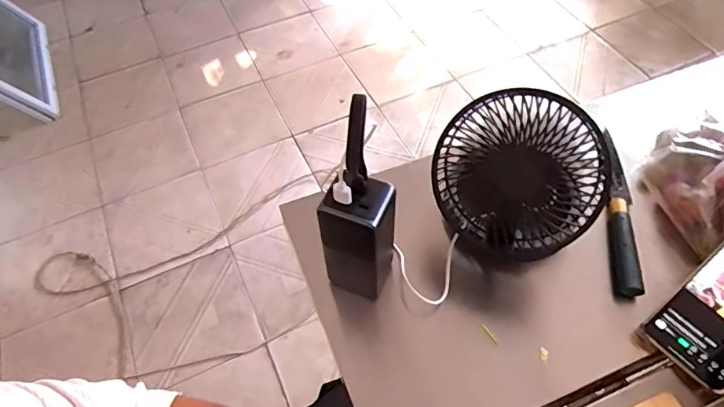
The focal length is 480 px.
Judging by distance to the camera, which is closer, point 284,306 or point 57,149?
point 284,306

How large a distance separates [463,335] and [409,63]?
1.428 meters

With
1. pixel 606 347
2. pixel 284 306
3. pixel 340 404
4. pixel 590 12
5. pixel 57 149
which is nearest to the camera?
pixel 606 347

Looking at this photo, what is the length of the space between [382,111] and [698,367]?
4.333ft

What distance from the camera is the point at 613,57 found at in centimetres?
170.9

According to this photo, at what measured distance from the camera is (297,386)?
1.144 metres

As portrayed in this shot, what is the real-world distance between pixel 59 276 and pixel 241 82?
87.8cm

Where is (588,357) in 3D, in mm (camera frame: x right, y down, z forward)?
(204, 138, 439)

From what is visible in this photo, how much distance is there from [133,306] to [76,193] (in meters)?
0.457

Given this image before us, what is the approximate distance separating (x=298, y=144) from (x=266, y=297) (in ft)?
1.853

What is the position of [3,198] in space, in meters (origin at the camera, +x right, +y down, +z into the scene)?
(-1.121, -0.016, 1.503)

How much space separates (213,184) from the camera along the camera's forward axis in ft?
4.857

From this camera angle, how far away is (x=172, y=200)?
147.0 centimetres

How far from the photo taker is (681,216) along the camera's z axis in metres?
0.510

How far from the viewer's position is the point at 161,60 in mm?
1913

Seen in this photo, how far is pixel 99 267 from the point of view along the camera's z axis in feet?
4.390

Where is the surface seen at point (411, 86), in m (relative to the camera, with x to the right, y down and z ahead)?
(0.181, -0.426, 1.770)

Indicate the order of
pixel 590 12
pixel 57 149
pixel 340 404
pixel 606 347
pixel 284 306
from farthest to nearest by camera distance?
pixel 590 12
pixel 57 149
pixel 284 306
pixel 340 404
pixel 606 347

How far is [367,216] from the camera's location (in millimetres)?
388

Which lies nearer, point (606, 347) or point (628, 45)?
point (606, 347)

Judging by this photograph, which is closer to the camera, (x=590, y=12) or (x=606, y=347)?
(x=606, y=347)

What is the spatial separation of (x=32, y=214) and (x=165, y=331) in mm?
599

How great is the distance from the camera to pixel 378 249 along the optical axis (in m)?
0.491
